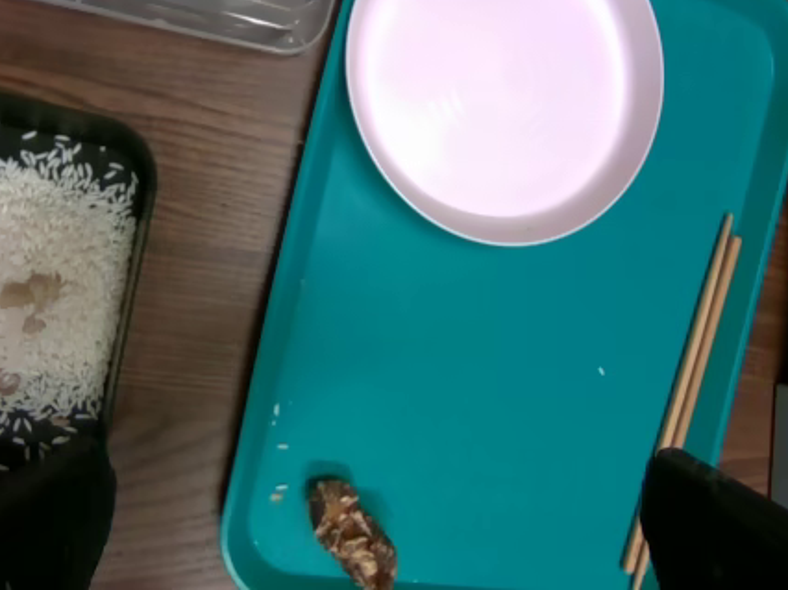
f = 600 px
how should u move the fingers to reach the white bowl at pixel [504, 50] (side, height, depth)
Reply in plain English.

To get to the white bowl: 68 mm right, 29 mm up and 280 mm forward.

